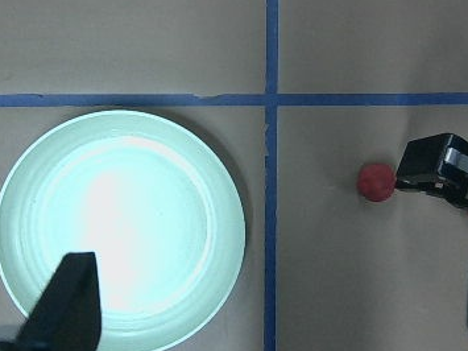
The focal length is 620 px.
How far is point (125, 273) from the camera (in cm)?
50.6
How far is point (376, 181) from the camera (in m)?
0.503
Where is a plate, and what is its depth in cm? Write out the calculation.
Position in the image: (120, 231)
Opposite edges: (11, 168), (229, 292)
Span in the image = √((229 - 11)² + (292 - 168)²) = 251 px
Physical span ≈ 19.9 cm
Depth = focal length · physical span / span in the image = 620 · 19.9 / 251 = 49.2 cm
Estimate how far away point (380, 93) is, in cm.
50.9
